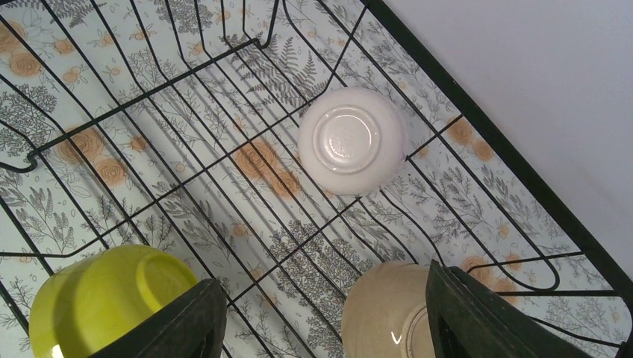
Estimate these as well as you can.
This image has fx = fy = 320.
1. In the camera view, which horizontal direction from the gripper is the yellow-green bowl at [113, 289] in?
left
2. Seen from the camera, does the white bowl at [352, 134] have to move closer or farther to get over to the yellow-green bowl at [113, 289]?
closer
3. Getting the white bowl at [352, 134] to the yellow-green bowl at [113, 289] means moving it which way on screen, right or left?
left
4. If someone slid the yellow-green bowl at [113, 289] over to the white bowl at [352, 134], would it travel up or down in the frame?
up
